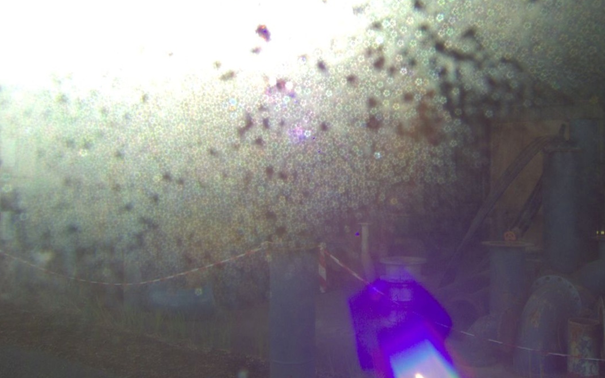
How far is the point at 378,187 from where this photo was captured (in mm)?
20543

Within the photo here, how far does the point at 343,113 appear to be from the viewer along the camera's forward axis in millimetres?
21294

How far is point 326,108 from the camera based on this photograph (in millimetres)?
20646

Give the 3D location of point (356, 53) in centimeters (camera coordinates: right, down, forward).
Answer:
(139, -334, 1428)

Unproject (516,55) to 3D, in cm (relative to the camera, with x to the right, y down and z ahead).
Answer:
(522, -312, 1343)

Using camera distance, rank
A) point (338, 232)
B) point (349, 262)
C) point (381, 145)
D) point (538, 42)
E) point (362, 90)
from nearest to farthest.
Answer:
point (349, 262), point (338, 232), point (538, 42), point (362, 90), point (381, 145)

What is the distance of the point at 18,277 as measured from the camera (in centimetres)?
743

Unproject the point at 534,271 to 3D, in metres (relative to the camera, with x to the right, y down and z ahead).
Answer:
(2.21, 0.76, 5.30)

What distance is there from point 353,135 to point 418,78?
559cm

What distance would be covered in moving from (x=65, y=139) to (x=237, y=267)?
20.6ft

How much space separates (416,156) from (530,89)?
15.6 feet

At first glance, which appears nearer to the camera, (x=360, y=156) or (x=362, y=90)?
(x=362, y=90)

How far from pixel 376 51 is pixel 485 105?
19.3 feet

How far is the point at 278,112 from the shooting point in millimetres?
21931

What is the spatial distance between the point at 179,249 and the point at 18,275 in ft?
7.50

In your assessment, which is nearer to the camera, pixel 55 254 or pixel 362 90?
pixel 55 254

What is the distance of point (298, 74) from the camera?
15.9 m

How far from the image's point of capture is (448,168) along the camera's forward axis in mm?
18923

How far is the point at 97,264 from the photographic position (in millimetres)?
8018

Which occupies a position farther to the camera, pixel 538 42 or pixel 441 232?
pixel 538 42

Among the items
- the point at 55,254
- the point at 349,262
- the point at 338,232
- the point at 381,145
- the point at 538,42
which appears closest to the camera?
the point at 349,262

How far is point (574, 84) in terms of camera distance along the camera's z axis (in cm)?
1531

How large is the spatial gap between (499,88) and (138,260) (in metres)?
13.0
